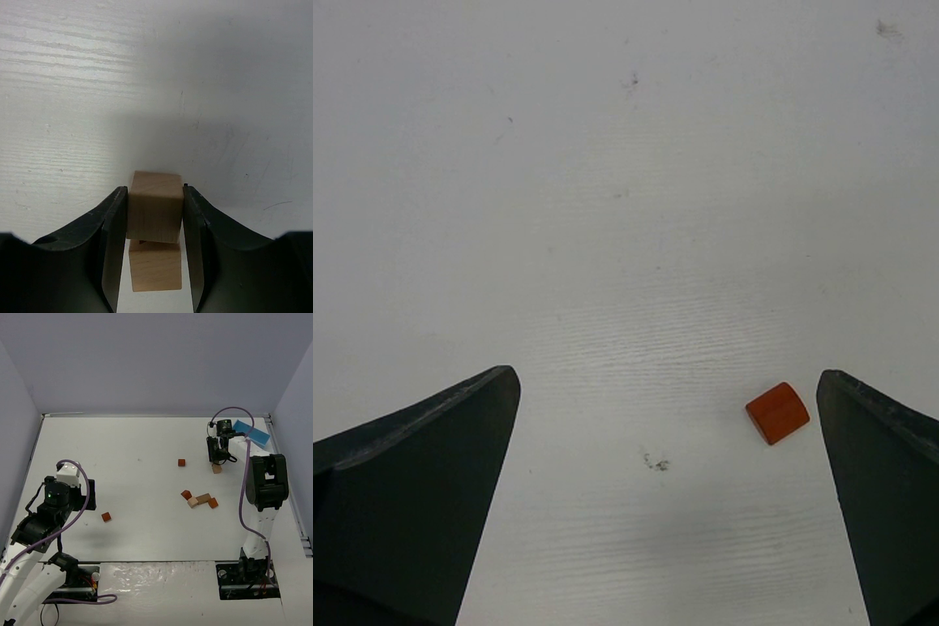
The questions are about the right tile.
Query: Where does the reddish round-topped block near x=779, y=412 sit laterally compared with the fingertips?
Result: Approximately 2.4 inches to the right.
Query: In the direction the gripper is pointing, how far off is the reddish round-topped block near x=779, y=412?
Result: Roughly 2.8 inches.
